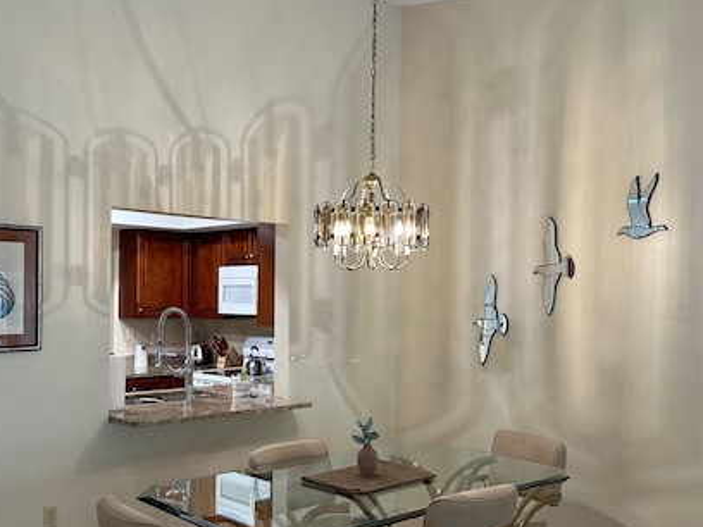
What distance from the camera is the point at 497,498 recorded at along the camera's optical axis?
2.85 m

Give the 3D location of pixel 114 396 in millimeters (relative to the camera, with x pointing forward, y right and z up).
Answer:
(4045, -1205, -679)

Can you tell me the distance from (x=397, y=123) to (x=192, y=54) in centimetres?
166

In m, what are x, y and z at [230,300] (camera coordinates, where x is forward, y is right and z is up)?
(6.49, -0.99, -0.30)

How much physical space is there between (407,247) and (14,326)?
184cm

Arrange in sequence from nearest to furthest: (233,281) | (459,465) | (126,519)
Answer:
(126,519)
(459,465)
(233,281)

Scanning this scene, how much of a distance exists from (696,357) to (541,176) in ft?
4.42

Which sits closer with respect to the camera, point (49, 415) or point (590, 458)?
point (49, 415)

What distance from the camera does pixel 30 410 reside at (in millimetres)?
3707

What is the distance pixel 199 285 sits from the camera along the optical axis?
6860mm

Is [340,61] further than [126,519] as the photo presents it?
Yes

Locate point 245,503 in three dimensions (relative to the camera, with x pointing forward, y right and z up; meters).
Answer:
(2.99, -0.40, -0.91)

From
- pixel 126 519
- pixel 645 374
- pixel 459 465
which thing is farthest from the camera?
pixel 645 374

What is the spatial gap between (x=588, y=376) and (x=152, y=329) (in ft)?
12.8

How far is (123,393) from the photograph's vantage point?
13.5ft

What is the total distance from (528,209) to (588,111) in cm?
65

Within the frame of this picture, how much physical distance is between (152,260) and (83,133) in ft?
9.43

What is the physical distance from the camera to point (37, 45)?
376cm

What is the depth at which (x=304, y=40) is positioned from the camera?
4909 mm

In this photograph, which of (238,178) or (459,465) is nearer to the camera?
(459,465)

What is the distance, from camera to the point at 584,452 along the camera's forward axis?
4.50m

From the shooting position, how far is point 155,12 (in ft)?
13.7

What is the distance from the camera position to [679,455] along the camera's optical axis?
4141mm
